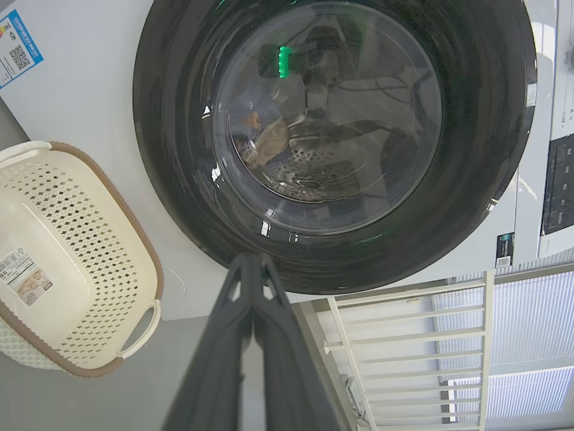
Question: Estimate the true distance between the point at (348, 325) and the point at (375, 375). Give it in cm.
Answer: 40

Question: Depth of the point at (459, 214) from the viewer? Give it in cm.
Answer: 37

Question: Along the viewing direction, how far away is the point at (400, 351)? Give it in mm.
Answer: 1603

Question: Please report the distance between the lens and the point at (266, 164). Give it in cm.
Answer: 41

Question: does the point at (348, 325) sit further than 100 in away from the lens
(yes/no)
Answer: No.

